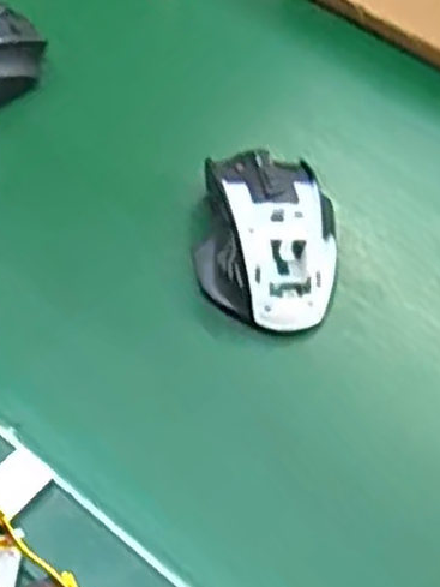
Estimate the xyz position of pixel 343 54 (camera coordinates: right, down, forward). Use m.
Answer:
(0.082, -0.158, 0.614)

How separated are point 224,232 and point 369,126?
0.533 feet

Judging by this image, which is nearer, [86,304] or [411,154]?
[86,304]

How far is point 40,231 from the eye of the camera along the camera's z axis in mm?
502

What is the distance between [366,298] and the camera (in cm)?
48.1

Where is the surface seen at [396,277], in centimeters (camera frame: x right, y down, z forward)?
(9.8, -0.8, 49.7)

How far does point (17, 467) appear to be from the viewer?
367mm

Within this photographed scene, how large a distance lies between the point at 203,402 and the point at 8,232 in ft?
0.493

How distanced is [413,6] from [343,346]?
291 millimetres

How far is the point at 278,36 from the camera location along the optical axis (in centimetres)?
61.7

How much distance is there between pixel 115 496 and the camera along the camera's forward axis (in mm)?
464

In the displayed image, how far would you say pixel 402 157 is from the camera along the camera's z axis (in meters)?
0.570

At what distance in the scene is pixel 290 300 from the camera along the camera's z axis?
17.98 inches

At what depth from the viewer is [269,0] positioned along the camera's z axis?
644mm

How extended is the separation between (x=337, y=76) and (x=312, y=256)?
0.188 metres

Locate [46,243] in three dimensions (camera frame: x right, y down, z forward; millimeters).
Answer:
(-100, -28, 497)

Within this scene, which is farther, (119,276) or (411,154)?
(411,154)

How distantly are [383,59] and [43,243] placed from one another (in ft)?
0.890

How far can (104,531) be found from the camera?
36.7 cm

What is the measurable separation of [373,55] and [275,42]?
0.067 meters
